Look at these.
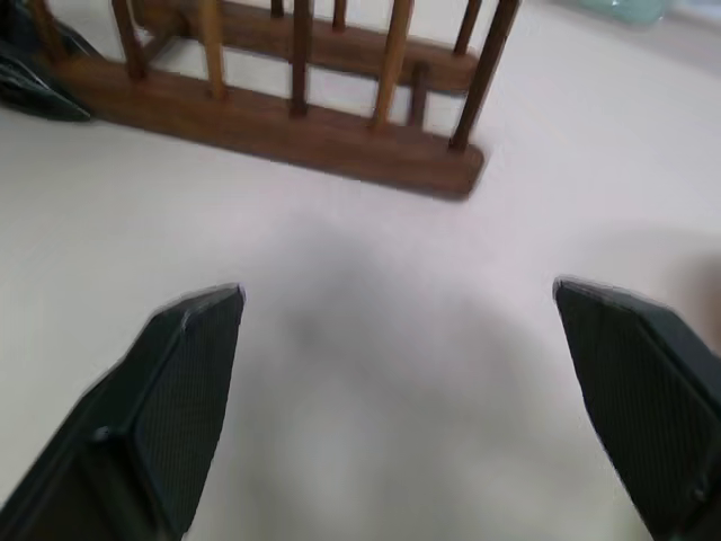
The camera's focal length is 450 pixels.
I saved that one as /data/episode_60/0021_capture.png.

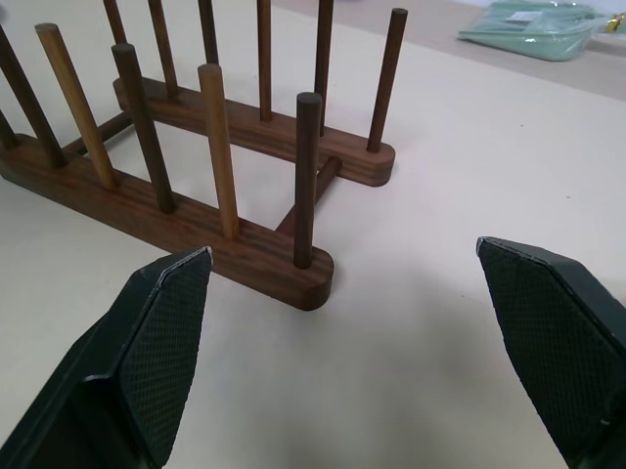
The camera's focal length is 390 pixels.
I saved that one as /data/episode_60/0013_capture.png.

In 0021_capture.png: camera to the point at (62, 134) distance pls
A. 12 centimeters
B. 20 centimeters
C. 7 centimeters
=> B.
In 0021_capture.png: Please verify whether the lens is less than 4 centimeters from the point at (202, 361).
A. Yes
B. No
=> B.
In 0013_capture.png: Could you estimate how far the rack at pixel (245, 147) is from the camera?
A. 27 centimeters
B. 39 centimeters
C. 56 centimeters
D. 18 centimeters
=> A.
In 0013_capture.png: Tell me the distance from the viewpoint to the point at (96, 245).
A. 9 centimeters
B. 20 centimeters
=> B.
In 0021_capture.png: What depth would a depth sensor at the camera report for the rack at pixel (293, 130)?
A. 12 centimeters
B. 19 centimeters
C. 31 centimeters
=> B.
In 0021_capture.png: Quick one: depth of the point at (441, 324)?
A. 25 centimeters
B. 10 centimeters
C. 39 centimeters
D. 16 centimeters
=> D.
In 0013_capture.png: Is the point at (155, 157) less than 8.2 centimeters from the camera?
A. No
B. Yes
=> A.
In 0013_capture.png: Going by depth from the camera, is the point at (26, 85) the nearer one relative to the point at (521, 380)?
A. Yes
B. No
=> B.
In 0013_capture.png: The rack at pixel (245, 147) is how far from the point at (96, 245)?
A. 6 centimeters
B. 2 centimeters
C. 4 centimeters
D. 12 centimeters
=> D.
